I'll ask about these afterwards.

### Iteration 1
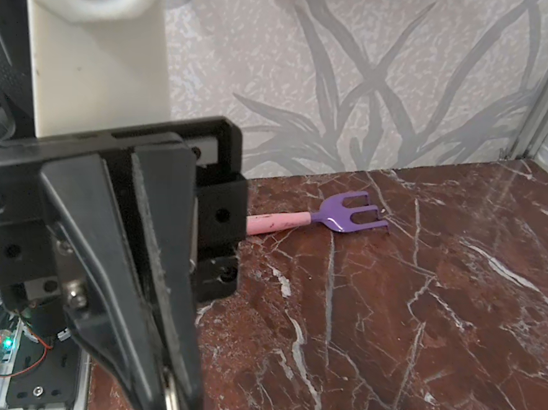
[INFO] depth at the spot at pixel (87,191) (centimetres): 11.7

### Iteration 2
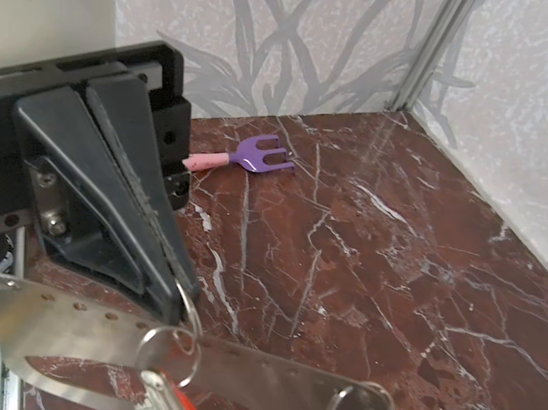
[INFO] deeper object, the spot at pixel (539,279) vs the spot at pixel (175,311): spot at pixel (539,279)
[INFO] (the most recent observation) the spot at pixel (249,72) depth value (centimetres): 78.5
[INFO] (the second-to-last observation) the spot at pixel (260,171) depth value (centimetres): 78.6
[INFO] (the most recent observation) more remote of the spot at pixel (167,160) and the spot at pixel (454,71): spot at pixel (454,71)
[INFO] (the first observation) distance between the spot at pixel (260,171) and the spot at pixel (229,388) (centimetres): 42.9
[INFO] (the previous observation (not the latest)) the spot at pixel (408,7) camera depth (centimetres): 68.5
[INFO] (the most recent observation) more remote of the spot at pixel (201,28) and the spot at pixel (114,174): spot at pixel (201,28)
